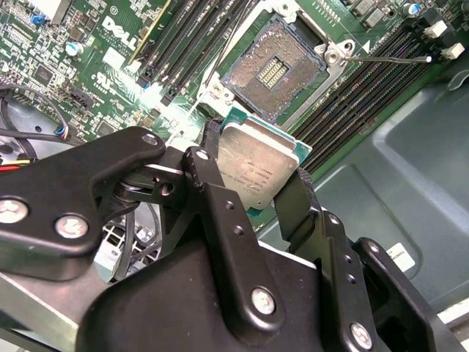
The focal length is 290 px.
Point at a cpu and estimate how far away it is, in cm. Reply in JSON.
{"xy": [258, 165], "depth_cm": 14.5}
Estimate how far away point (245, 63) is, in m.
0.206
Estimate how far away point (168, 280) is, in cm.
6.6
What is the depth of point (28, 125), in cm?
24.9
